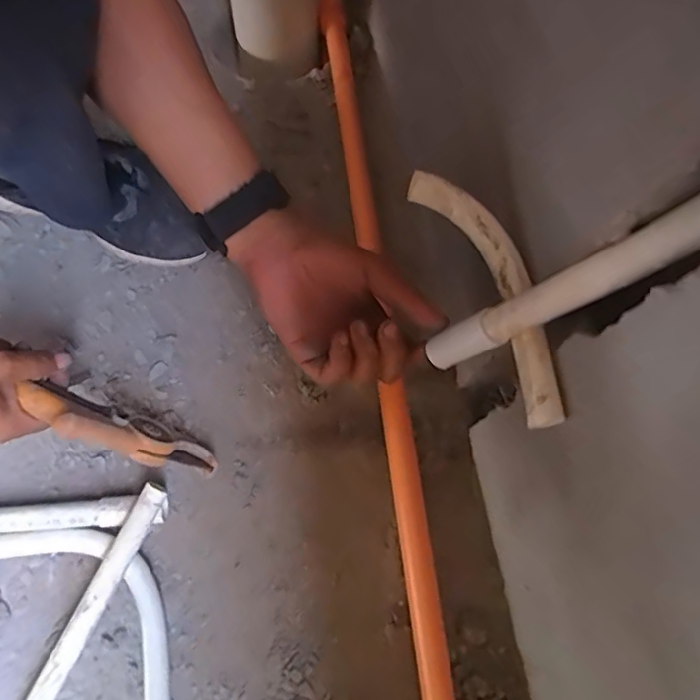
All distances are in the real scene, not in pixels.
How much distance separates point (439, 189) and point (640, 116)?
136mm

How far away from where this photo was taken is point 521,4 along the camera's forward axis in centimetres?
30.1

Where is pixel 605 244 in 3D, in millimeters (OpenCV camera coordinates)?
(122, -51, 271)

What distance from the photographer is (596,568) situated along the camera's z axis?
1.075ft

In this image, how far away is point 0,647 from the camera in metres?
0.45

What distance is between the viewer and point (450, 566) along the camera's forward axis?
50.9cm

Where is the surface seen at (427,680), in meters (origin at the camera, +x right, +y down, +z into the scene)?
(0.058, 0.254, 0.447)

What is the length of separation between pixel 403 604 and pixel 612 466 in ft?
0.82

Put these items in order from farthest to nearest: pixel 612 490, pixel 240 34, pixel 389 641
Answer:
pixel 240 34 > pixel 389 641 > pixel 612 490

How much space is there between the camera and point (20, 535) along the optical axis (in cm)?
45.3

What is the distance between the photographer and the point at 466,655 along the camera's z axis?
18.51 inches

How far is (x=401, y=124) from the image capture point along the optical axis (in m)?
0.61

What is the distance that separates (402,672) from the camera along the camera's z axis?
1.516 feet

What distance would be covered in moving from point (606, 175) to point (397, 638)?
15.23 inches

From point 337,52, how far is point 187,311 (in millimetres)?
365

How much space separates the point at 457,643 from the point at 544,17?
45.2 centimetres

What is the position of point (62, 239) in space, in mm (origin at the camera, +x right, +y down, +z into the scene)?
(-309, -119, 578)

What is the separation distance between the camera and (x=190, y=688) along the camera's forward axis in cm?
45.3

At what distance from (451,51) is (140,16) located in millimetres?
242

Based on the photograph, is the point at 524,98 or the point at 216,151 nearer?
the point at 524,98

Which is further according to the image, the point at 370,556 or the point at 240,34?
the point at 240,34

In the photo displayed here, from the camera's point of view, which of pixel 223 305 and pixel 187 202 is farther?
pixel 223 305

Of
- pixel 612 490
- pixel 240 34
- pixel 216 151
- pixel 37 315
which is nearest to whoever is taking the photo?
pixel 612 490
